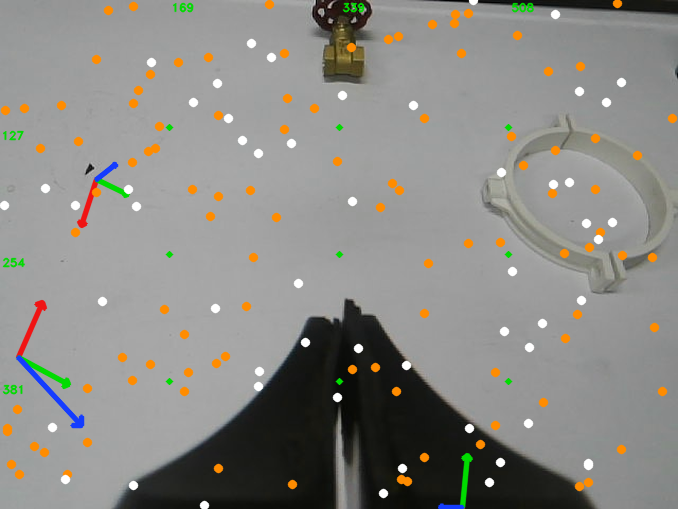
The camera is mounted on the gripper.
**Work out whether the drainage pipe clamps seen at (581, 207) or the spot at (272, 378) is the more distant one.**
drainage pipe clamps seen at (581, 207)

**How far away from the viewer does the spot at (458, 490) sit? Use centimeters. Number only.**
5.9

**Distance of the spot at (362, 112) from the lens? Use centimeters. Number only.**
43.5

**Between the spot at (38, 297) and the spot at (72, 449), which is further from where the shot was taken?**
spot at (38, 297)

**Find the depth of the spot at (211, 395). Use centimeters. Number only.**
29.9

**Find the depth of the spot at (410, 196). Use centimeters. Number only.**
39.1

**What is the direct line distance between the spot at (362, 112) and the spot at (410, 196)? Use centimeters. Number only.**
9.1

